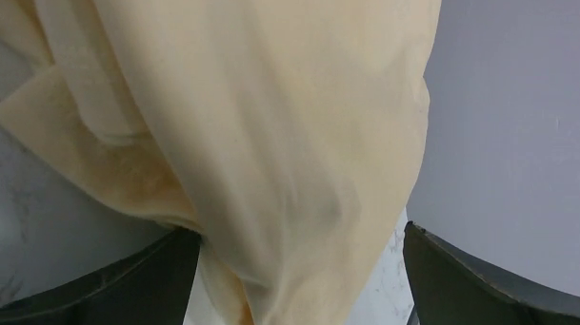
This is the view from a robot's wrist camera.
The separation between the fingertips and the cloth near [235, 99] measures 64 millimetres.
